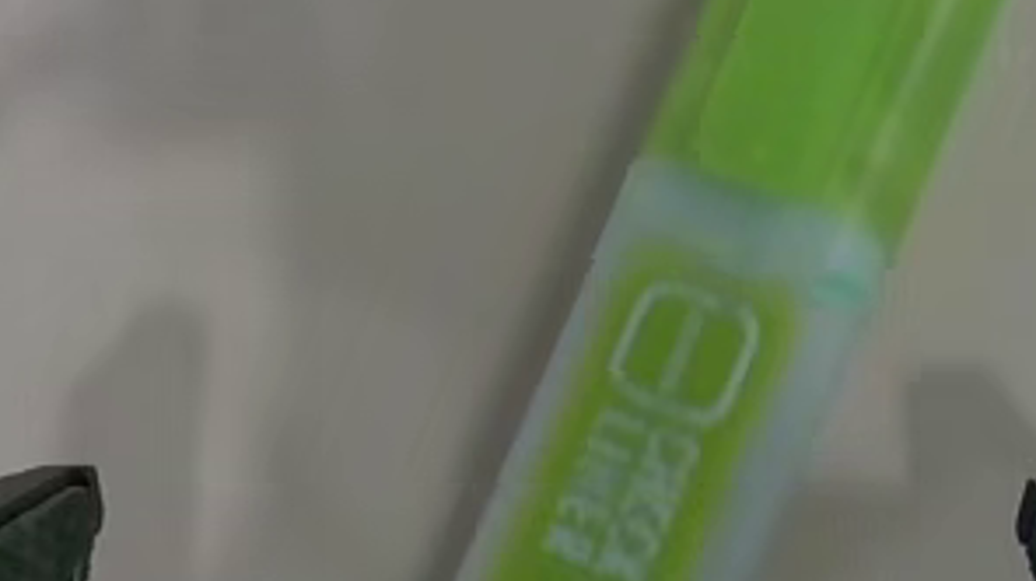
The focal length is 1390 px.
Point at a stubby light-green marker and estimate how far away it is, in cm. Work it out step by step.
Location: (687, 463)
Endpoints: (551, 372), (791, 477)
Apparent size = sqrt((791 - 551)^2 + (477 - 372)^2) = 262 px
True size: about 2.4 cm
Depth = focal length * true size / apparent size = 1390 * 2.4 / 262 = 12.7 cm
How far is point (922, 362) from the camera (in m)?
0.13
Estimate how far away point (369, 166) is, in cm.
15.9
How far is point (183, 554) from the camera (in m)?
0.16
